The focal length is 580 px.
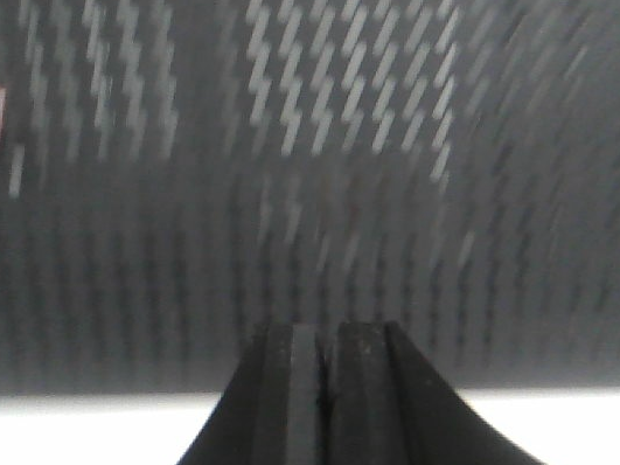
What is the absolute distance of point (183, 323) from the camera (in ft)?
1.092

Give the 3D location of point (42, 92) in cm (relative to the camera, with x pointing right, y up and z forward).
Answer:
(-13.7, 7.2, 29.7)

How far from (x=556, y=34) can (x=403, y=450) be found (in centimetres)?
27.4

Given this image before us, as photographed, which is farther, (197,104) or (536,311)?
(536,311)

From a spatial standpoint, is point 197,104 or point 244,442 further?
point 197,104

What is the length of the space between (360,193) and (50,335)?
19.3 centimetres

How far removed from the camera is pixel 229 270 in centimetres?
32.5

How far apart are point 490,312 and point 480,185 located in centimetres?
7.6

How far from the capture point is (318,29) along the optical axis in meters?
0.290

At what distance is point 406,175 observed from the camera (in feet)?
1.019

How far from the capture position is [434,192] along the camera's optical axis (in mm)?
313

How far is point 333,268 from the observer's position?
32.5 cm

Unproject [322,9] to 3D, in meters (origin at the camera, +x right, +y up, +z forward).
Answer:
(0.006, 0.112, 0.287)

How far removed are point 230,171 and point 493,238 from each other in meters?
0.150

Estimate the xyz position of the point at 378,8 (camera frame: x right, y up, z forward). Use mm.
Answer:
(35, 113, 287)

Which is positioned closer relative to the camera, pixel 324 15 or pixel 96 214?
pixel 324 15

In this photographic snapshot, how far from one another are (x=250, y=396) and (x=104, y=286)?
257 mm

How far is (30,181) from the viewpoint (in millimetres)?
310

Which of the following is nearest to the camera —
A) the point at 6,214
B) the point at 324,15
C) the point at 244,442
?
the point at 244,442

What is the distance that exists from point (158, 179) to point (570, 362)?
0.853 feet

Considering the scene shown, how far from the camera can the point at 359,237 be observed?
32.0 centimetres

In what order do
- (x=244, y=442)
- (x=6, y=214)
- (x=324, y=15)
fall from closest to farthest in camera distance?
(x=244, y=442) < (x=324, y=15) < (x=6, y=214)

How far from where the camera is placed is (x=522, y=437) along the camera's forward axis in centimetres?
33.7
